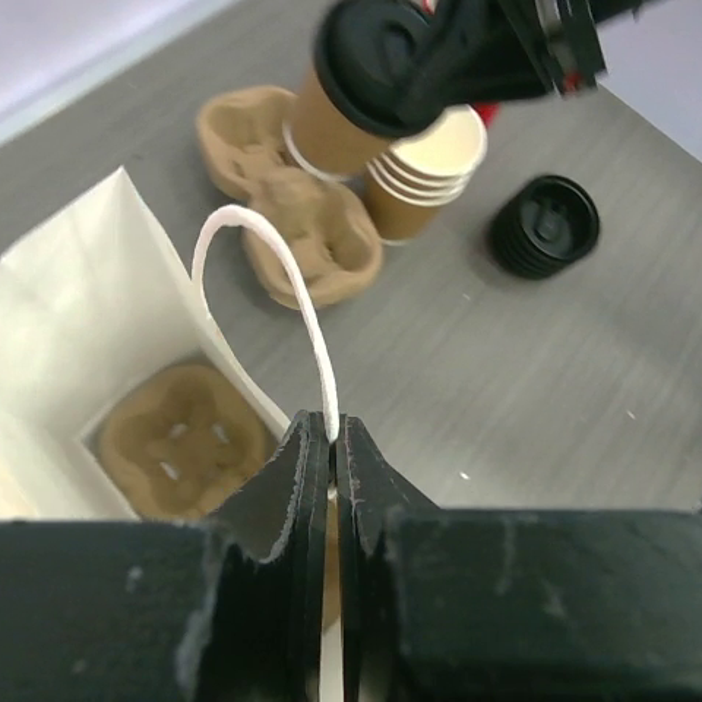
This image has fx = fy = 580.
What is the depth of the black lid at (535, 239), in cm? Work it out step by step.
Real size ≈ 10.2 cm
Endpoints: (505, 268), (585, 193)
Size in pixels = sqrt((585 - 505)^2 + (268 - 193)^2) = 110 px
Distance from the camera = focal length * real size / size in pixels = 580 * 10.2 / 110 = 53.8 cm
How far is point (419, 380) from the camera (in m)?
0.519
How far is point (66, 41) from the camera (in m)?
0.553
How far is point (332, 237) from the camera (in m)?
0.515
